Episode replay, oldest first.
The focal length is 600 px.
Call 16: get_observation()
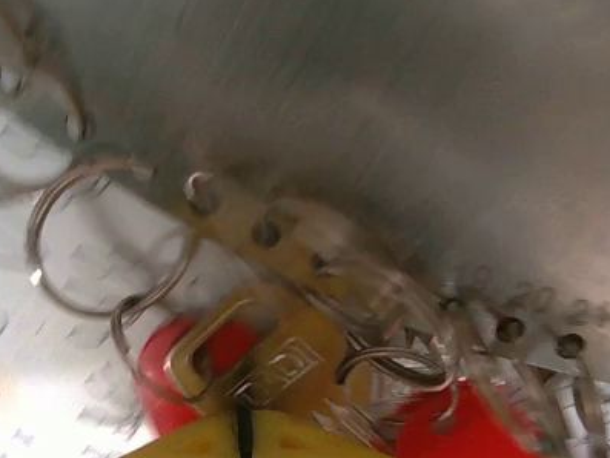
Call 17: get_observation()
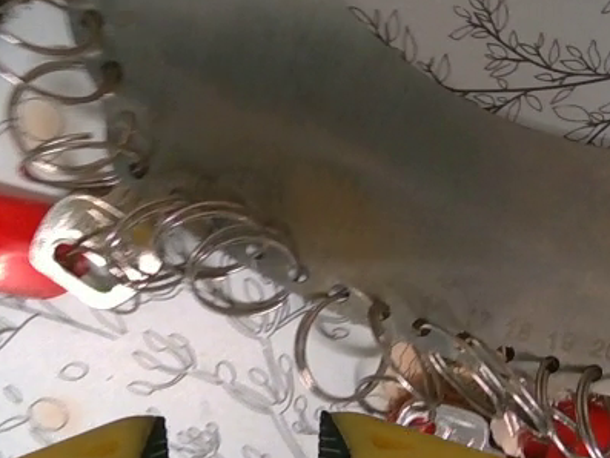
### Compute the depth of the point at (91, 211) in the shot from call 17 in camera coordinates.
12.2 centimetres

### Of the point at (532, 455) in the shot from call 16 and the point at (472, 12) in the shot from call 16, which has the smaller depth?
the point at (472, 12) in the shot from call 16

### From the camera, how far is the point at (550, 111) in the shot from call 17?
12.2 centimetres

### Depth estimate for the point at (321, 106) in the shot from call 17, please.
11.9 centimetres

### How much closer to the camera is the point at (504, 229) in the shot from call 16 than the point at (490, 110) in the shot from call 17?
3.2 centimetres

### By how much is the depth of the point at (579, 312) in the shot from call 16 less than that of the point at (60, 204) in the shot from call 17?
2.6 centimetres

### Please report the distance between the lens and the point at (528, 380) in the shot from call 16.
9.8 centimetres

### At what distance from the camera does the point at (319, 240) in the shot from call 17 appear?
12.7 centimetres

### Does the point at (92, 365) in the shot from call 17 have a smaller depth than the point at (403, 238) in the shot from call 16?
no

